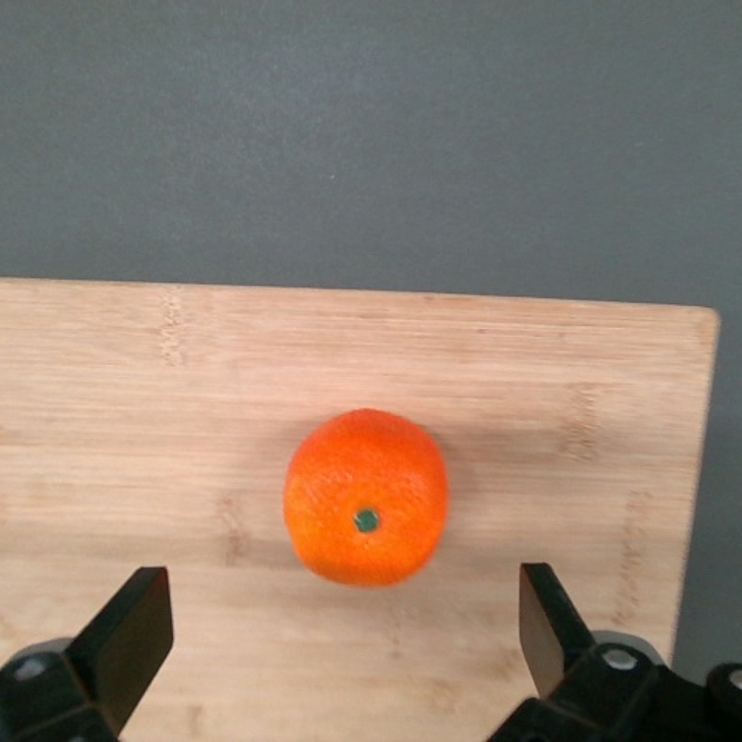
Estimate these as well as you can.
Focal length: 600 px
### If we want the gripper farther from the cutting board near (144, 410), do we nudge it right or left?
right

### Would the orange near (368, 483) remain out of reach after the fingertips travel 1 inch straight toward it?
yes

